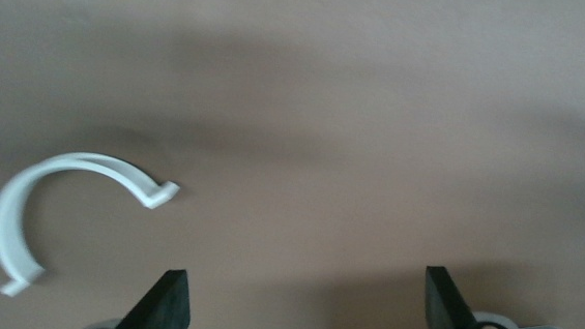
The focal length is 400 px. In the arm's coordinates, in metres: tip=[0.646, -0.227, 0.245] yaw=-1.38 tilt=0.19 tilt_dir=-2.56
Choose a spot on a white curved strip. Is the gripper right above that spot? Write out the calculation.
White curved strip: at (17, 260)
Spot straight below the gripper: (306, 122)
Offset right in the image ≈ -0.293 m
Offset up in the image ≈ -0.127 m
Image right, in the arm's axes = (cos(yaw), sin(yaw)) = (cos(-1.38), sin(-1.38)) = (0.190, -0.982)
Image up, in the arm's axes = (-sin(yaw), cos(yaw)) = (0.982, 0.190)
Move = offset right × image right + offset up × image up = -0.293 × (0.190, -0.982) + (-0.127) × (0.982, 0.190) = (-0.180, 0.264) m
Target = tip + move = (0.646, -0.227) + (-0.180, 0.264) = (0.466, 0.037) m
Distance to move = √((-0.180)² + 0.264²) = 0.320 m
Lined up (within 0.02 m)? 0.320 ≥ 0.02, so no
